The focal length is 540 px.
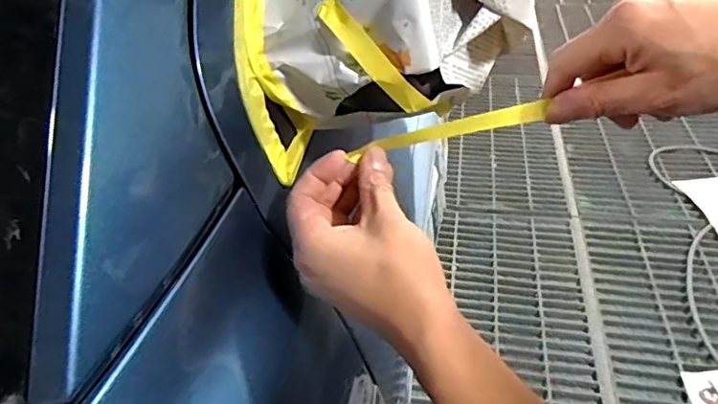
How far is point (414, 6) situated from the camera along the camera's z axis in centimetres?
31.6

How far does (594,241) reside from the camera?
1841 millimetres

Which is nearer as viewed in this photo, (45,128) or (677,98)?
(45,128)

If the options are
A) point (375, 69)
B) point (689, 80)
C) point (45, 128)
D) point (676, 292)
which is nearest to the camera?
point (45, 128)

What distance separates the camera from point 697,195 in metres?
1.93

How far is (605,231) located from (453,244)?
0.53 meters

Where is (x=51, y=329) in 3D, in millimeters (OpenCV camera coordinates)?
(-132, 55, 232)

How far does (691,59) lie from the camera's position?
275mm

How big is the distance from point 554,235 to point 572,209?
143 mm

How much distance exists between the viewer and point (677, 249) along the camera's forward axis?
178.7 cm

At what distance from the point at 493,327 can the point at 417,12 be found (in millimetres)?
1446

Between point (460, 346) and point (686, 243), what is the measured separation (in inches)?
72.32

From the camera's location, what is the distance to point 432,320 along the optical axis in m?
0.28

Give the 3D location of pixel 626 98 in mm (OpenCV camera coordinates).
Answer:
(148, -58, 300)

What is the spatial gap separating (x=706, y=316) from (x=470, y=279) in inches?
26.82

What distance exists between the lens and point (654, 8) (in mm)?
278

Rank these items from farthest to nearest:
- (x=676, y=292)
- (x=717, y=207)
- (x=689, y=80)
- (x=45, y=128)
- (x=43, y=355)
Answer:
(x=717, y=207) → (x=676, y=292) → (x=689, y=80) → (x=45, y=128) → (x=43, y=355)

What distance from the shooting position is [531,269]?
1.79m

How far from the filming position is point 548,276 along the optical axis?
5.772 feet

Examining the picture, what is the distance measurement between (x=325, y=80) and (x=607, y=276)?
5.349 feet

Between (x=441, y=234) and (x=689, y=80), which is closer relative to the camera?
(x=689, y=80)

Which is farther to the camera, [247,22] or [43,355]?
[247,22]

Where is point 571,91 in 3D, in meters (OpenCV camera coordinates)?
(0.126, -0.066, 0.321)
